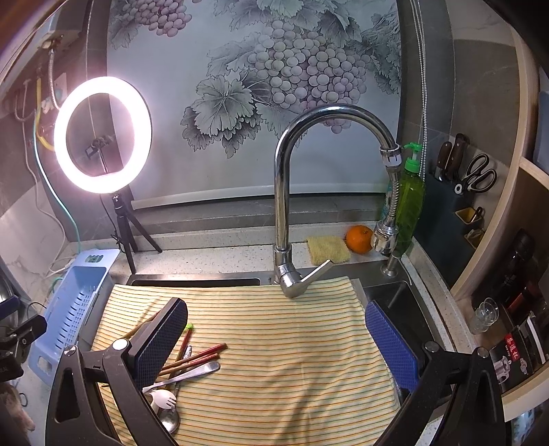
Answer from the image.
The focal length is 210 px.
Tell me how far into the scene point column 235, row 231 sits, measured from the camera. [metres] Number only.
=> 0.523
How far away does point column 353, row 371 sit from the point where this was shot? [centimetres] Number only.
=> 24.7
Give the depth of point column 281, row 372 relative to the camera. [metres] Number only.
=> 0.260
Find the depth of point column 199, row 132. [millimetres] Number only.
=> 430
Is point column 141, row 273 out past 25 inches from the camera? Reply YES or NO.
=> NO
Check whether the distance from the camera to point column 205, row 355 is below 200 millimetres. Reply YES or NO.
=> NO
